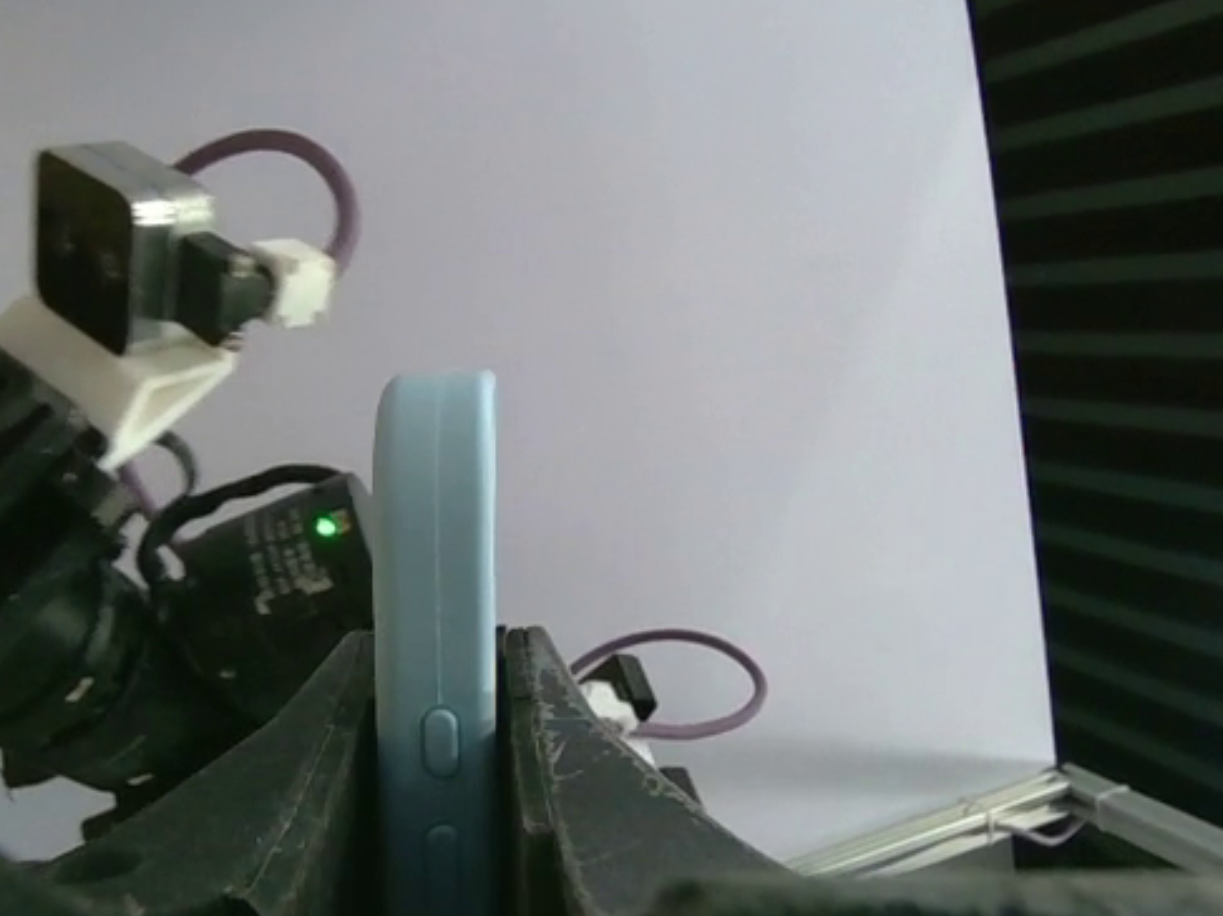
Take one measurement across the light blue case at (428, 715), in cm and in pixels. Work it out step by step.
Physical span ≈ 1.1 cm
Opposite edges: (378, 716), (493, 715)
Span in the image = √((493 − 378)² + (716 − 715)²) = 115 px
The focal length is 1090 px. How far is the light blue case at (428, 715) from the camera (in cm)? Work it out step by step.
Distance = focal length × physical span / span in the image = 1090 × 1.1 / 115 = 10.4 cm
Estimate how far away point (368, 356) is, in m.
0.794
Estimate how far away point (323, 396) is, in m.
0.789
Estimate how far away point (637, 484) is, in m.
0.860
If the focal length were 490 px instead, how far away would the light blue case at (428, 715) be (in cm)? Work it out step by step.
Distance = focal length × physical span / span in the image = 490 × 1.1 / 115 = 4.7 cm
